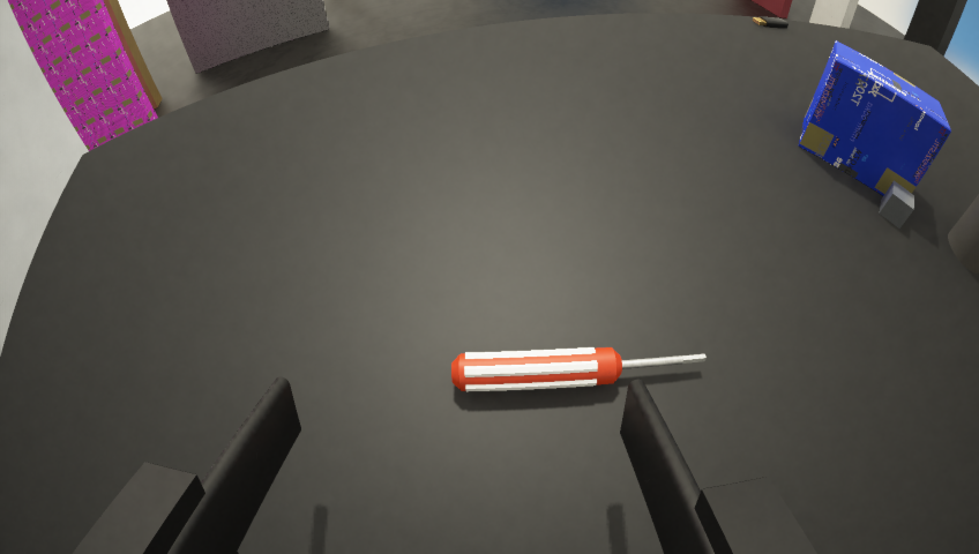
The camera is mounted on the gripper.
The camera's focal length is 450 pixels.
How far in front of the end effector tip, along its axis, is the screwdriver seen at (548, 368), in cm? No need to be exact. Approximately 3 cm.
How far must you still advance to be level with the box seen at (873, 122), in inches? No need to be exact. 5 in along the approach axis.
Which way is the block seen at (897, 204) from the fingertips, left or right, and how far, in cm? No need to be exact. Maybe 27 cm to the right.
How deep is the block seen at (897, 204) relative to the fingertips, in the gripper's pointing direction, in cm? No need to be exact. 10 cm or so.
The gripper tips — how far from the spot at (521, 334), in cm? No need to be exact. 6 cm.
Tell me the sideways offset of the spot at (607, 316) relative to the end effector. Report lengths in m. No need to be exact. My estimate is 0.06 m to the right.
